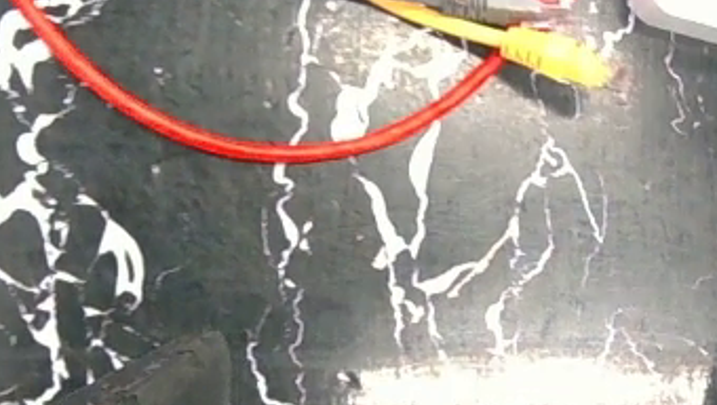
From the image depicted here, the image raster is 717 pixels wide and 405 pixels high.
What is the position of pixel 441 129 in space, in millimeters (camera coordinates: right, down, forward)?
(30, -25, 320)

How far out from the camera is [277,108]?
318 mm

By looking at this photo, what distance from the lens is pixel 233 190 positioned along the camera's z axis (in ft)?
1.042

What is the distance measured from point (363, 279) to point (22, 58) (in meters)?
0.131

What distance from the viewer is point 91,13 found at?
1.035 feet

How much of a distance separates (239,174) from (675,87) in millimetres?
158

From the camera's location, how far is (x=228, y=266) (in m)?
0.318

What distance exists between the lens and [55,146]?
1.035 ft

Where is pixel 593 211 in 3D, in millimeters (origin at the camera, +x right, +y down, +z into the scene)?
(85, 3, 322)

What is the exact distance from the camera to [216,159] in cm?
31.7

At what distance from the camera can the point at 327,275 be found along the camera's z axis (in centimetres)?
31.9

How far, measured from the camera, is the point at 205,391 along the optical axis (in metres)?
0.145

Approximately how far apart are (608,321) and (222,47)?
16.5cm

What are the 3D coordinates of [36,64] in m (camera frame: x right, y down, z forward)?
(-0.101, -0.044, 0.315)

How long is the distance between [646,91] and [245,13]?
143 millimetres

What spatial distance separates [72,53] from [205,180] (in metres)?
0.056

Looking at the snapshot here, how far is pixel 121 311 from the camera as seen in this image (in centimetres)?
31.7

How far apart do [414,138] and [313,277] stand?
0.059 metres
